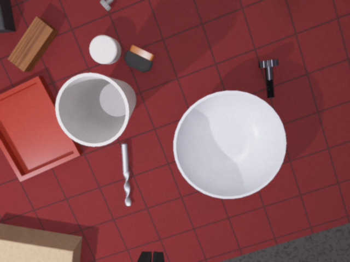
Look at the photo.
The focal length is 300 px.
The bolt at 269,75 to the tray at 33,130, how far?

about 32.3 centimetres

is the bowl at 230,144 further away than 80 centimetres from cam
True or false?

false

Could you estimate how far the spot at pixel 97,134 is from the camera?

about 33.0 centimetres

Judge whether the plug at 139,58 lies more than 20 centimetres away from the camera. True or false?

true

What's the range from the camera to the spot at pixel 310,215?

about 42.7 centimetres

